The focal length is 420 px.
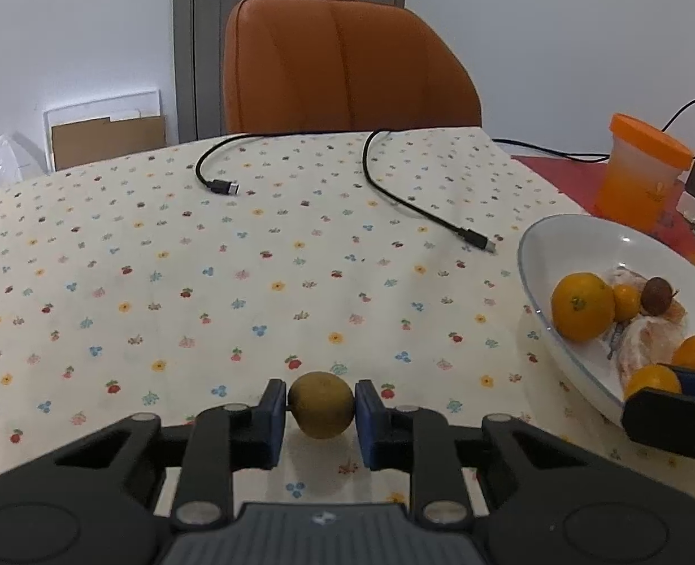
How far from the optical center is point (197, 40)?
122.6cm

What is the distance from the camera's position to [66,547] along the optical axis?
41 mm

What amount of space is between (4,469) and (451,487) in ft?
0.590

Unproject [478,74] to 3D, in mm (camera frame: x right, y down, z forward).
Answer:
(414, -642, 1147)

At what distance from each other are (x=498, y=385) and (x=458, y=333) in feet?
0.125

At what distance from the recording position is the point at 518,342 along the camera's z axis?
0.220 metres

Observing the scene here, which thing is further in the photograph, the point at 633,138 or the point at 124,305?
the point at 633,138

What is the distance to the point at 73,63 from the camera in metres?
1.091

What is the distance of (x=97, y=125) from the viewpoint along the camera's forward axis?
1205 millimetres

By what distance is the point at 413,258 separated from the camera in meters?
0.265

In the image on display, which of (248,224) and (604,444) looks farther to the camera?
(248,224)

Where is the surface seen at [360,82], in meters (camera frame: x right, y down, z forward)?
(0.023, -0.304, 0.590)

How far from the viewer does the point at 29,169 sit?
3.576 ft

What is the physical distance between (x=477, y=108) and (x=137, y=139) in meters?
1.170

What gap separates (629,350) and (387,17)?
606 millimetres

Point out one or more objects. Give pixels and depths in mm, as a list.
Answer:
- flowered tabletop [158, 280]: 227 mm
- small olive-brown fruit [320, 404]: 139 mm
- white plate [543, 256]: 239 mm

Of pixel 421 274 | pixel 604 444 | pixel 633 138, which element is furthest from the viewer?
pixel 633 138

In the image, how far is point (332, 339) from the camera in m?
0.206
